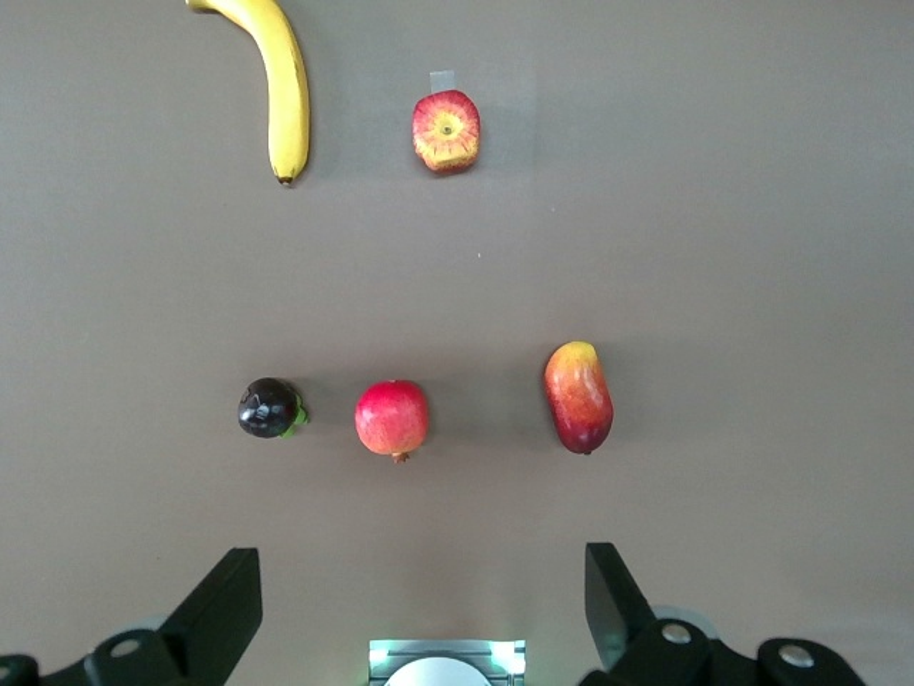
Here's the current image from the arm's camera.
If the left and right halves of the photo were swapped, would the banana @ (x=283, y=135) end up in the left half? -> no
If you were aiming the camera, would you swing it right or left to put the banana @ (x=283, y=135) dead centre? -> left
